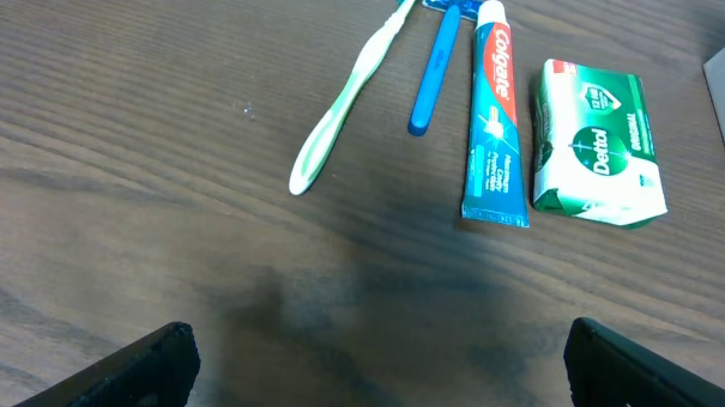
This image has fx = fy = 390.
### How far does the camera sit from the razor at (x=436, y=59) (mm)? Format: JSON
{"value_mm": 227}

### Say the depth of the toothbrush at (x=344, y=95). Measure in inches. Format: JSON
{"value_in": 8.2}

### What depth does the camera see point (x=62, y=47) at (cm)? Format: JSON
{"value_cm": 21.7}

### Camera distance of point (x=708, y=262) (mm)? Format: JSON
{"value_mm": 195}

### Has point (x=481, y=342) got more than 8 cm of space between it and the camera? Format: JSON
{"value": true}

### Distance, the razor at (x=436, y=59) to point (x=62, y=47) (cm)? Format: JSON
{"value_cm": 20.9}

